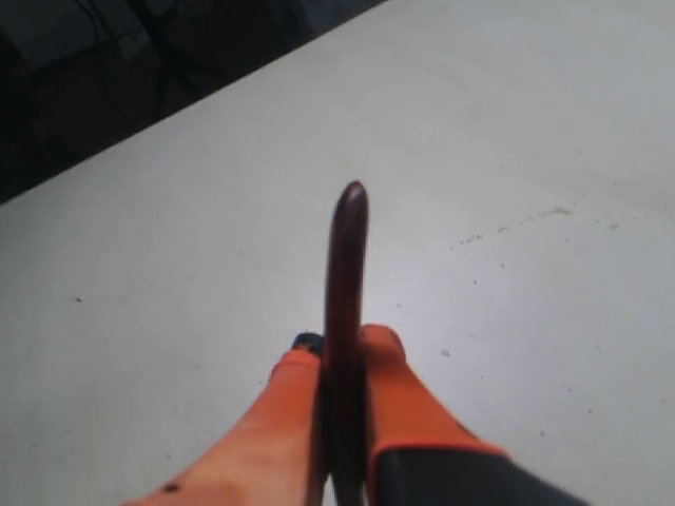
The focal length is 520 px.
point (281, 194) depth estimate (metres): 0.428
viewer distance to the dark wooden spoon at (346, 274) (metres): 0.090
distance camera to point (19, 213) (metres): 0.542
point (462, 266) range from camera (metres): 0.323
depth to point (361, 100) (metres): 0.486
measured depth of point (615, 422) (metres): 0.239
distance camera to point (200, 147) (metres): 0.519
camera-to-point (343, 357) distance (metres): 0.093
